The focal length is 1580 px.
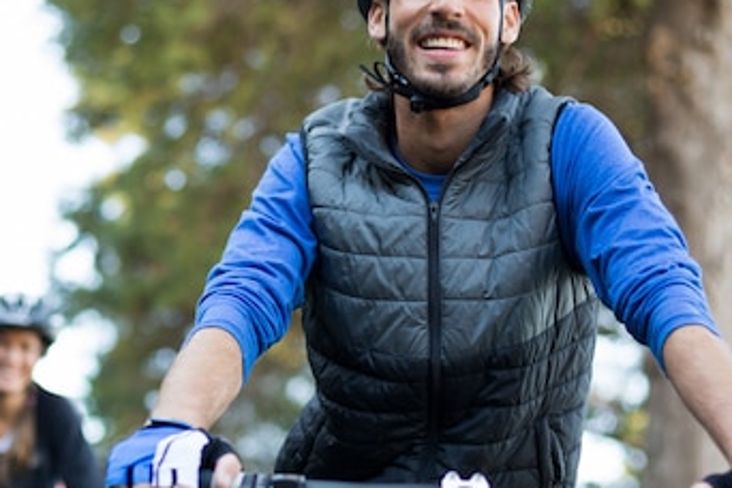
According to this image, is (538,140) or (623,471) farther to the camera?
(623,471)

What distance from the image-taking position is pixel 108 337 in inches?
909

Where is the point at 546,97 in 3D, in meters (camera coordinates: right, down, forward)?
(0.40, -0.33, 3.56)

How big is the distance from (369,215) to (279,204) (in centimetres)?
20

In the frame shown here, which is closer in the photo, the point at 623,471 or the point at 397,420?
the point at 397,420

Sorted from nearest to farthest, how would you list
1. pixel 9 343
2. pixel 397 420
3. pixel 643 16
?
1. pixel 397 420
2. pixel 9 343
3. pixel 643 16

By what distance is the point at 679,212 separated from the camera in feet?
32.6

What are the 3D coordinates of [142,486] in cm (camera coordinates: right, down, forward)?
(-37, 40, 261)

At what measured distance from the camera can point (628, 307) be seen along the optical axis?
119 inches

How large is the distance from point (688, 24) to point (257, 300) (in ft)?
25.0

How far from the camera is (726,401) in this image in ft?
8.89

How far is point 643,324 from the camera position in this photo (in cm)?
297

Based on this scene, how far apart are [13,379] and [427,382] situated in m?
3.44

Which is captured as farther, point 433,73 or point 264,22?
point 264,22

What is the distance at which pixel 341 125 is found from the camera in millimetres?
3555

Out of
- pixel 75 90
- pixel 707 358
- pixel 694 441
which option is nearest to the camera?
pixel 707 358

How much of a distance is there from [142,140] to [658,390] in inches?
390

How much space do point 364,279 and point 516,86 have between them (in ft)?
2.03

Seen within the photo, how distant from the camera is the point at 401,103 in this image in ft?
11.7

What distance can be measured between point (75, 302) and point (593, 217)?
18.9 metres

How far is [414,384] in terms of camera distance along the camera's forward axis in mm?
3271

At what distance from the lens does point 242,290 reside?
3213 millimetres

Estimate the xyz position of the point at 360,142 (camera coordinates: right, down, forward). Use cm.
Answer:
(-1, -22, 344)
